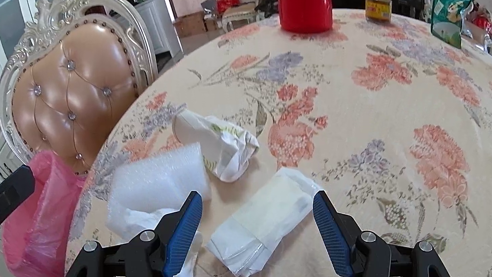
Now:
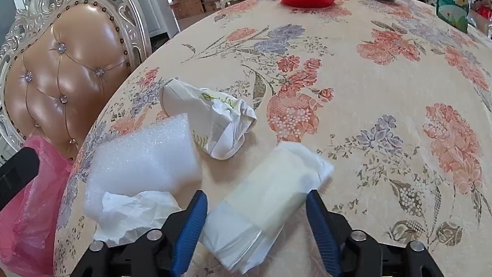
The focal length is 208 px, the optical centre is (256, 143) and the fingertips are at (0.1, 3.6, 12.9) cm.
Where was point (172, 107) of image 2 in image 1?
[184, 135]
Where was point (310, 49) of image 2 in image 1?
[308, 78]
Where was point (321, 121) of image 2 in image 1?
[316, 147]
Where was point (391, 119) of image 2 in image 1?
[380, 143]
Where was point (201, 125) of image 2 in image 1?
[210, 152]
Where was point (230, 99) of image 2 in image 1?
[236, 129]
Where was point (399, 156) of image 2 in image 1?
[386, 177]
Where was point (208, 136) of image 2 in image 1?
[217, 162]
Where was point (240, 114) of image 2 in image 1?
[245, 143]
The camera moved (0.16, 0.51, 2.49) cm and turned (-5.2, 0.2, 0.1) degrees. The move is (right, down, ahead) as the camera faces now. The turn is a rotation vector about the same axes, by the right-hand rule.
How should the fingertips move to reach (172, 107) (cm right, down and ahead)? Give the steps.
In image 1: (184, 135)
Lens distortion: too large to triangulate
Depth by eye ≈ 16.7 cm
Right of the camera ≈ -7.2 cm
Down from the camera ≈ -3.1 cm
Offset = (right, down, depth) - fingertips = (-7.2, -3.1, 16.7) - (0.1, 3.6, 12.9) = (-7.3, -6.7, 3.8) cm
Between the fingers? no
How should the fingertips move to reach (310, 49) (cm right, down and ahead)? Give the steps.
In image 1: (308, 78)
Lens distortion: too large to triangulate
Depth by eye ≈ 26.1 cm
Right of the camera ≈ 7.6 cm
Down from the camera ≈ -13.1 cm
Offset = (right, down, depth) - fingertips = (7.6, -13.1, 26.1) - (0.1, 3.6, 12.9) = (7.5, -16.7, 13.2) cm
Between the fingers? no
